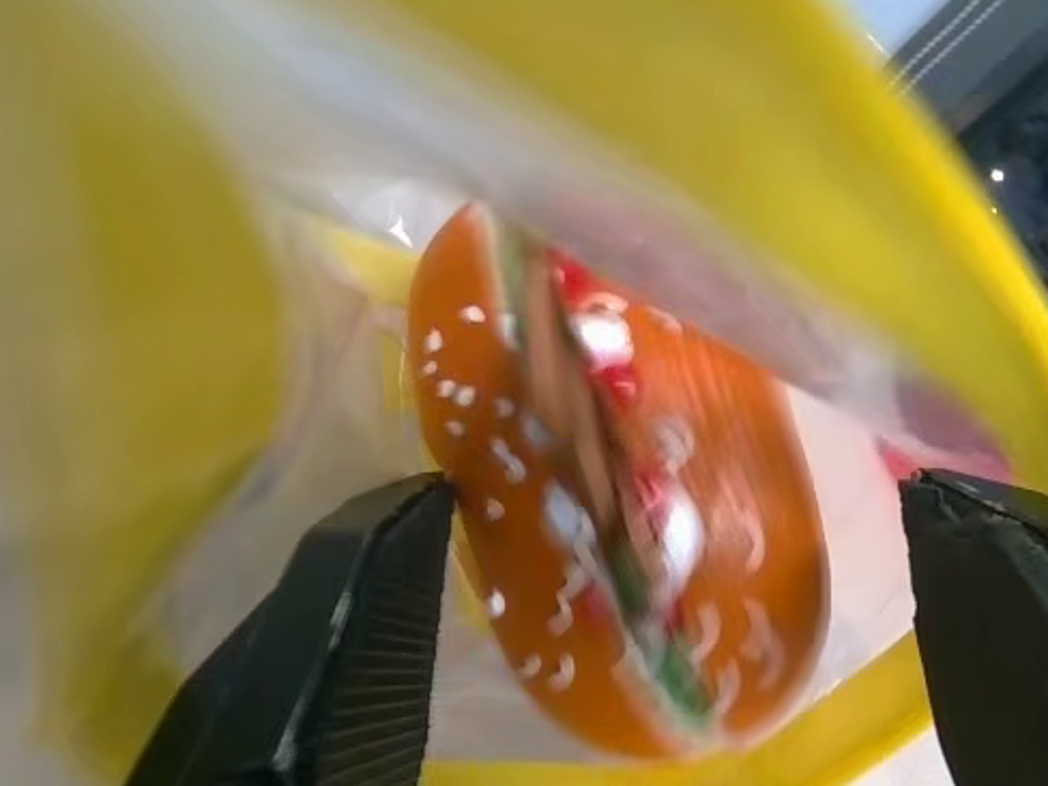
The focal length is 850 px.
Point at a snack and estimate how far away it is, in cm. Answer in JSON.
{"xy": [658, 606], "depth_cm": 9.4}
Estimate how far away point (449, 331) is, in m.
0.10
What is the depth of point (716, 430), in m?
0.10
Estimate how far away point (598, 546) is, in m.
0.10
